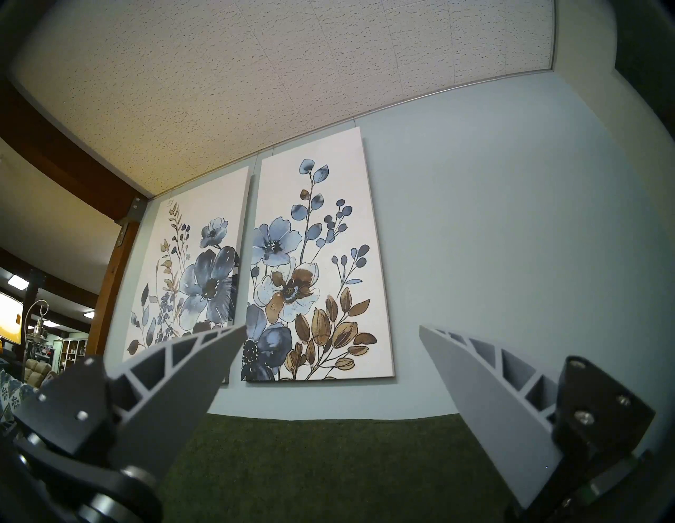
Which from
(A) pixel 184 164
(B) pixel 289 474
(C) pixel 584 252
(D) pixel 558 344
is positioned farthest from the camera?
(A) pixel 184 164

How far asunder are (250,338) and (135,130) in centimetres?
152.2

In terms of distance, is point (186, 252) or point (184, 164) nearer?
point (186, 252)

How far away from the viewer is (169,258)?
1474 mm

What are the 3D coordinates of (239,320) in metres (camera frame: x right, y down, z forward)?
(-0.430, 0.278, 1.144)

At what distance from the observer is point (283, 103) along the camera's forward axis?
1391 mm

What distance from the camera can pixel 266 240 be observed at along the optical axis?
124.1 cm

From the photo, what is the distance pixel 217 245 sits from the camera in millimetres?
1357

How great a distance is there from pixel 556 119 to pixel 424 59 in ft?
2.361

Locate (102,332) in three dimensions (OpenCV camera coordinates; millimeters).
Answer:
(-1551, 493, 1471)

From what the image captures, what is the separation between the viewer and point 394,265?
3.276ft

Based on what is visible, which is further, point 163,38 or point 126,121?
point 126,121

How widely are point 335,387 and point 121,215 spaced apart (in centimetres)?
210.2

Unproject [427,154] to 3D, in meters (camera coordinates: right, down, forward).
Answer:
(0.441, -0.496, 1.163)

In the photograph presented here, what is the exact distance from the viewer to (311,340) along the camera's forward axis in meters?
0.962

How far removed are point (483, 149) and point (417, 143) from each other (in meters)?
0.309

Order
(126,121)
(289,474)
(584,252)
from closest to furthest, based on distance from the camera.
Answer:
(289,474), (584,252), (126,121)

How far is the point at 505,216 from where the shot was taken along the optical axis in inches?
36.13

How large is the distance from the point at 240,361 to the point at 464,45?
186.6cm

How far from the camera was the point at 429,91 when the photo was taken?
4.388ft

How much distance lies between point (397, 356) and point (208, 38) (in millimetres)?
1634

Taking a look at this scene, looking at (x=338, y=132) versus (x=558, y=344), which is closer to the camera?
(x=558, y=344)

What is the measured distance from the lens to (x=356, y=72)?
1255 mm
